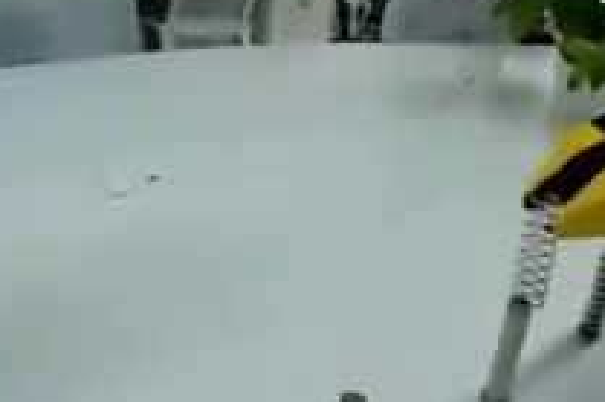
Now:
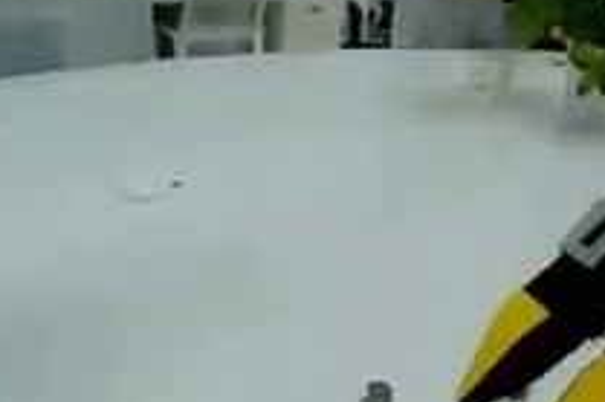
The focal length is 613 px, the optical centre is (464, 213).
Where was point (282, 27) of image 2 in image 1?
[270, 21]
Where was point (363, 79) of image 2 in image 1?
[351, 73]
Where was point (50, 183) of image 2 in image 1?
[32, 177]
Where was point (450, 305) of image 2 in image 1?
[437, 302]
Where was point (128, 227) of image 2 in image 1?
[109, 222]
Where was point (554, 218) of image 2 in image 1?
hidden
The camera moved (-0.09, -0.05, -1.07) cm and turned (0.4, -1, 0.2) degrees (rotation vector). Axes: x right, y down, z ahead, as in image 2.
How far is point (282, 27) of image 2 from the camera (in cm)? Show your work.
Same point in image 1: (270, 21)
Lens distortion: too large to triangulate
Estimated depth ~ 288.6 cm
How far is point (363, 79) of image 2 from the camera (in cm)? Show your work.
Same point in image 1: (351, 73)
Lens distortion: small
Without the rotation = (351, 73) rotated by (-0.4, 1, -0.2) degrees = (362, 78)
Shift in x = 362 - 363 = -1 px, too small to triangulate
Estimated depth ~ 103.3 cm
